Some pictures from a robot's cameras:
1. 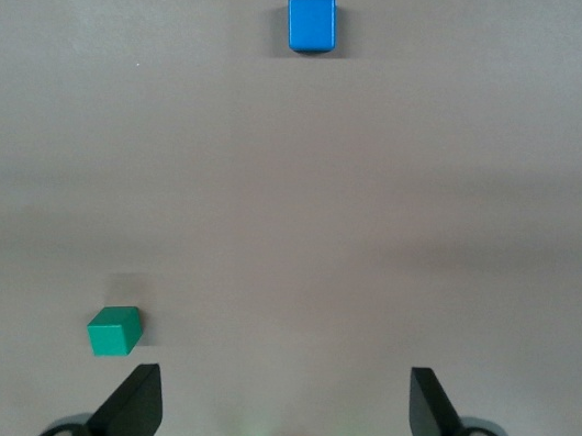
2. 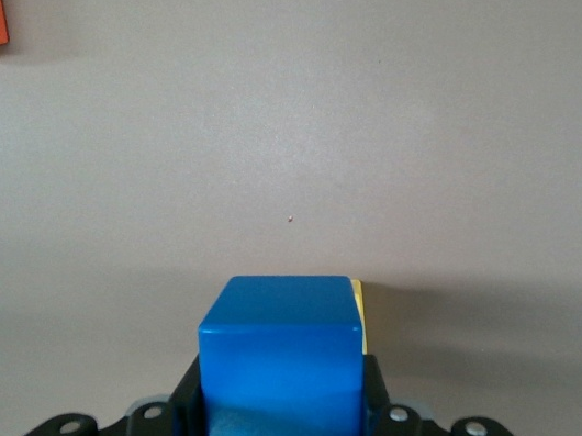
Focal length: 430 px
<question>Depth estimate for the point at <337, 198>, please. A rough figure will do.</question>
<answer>Roughly 0.29 m.</answer>
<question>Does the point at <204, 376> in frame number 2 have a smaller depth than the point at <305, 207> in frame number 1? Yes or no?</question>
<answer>Yes.</answer>
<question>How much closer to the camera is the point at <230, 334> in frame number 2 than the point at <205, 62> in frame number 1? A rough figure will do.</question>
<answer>0.39 m.</answer>
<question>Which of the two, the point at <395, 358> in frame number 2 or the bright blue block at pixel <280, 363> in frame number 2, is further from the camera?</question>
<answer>The point at <395, 358> in frame number 2.</answer>
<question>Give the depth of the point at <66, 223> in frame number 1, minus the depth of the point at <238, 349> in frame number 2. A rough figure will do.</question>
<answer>0.46 m.</answer>
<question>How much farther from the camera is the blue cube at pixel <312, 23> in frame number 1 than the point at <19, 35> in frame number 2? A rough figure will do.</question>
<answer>0.12 m.</answer>
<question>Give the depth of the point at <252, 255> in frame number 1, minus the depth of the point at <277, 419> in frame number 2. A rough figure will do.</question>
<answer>0.46 m.</answer>
